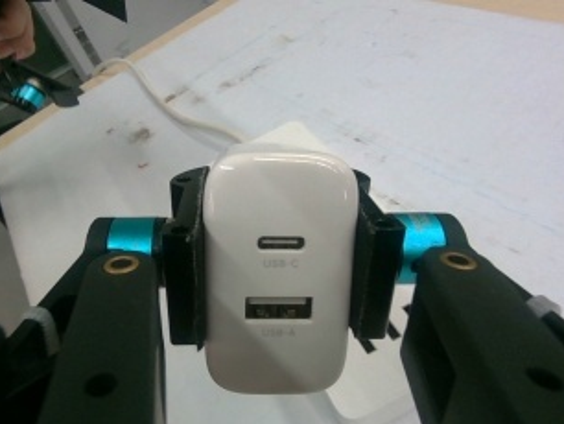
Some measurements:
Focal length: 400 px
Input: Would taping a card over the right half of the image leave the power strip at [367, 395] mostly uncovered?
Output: no
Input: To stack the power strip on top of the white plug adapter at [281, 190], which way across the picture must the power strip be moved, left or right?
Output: left
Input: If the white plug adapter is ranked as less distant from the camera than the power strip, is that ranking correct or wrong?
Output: correct
